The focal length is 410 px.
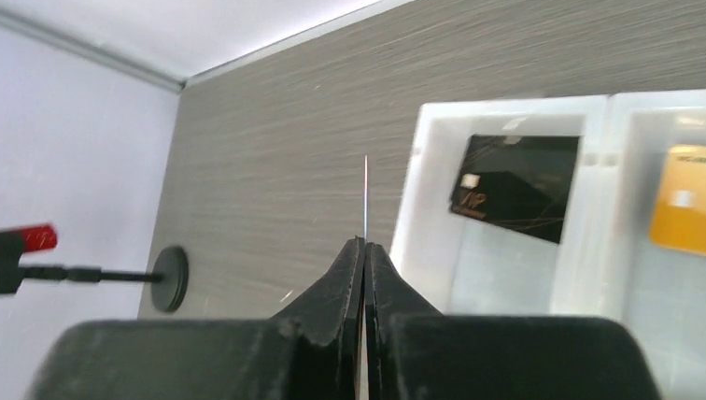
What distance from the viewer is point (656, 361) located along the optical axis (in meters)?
0.226

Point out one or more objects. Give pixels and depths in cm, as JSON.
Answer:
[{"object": "thin pale card", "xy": [365, 197], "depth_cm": 39.9}, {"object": "white two-part tray", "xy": [601, 120], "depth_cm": 20.2}, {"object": "black card", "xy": [517, 188], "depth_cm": 25.8}]

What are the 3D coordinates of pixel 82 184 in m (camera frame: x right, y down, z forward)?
(-0.481, -0.027, 0.736)

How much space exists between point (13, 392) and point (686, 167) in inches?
36.90

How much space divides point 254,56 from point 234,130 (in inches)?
4.64

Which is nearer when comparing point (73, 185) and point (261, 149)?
point (261, 149)

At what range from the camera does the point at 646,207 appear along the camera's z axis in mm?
223

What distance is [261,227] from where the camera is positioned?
0.531 metres

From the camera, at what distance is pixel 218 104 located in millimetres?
682

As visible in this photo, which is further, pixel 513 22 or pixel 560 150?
pixel 513 22

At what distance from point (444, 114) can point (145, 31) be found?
0.577 m

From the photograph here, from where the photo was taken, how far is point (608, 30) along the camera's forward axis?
0.923ft

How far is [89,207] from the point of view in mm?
745

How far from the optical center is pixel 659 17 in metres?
0.260

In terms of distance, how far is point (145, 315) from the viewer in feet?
2.399

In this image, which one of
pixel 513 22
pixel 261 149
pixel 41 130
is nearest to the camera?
pixel 513 22

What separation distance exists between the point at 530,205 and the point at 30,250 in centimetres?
63.1

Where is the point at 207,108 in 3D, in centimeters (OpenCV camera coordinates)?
(-25.0, -15.7, 70.9)
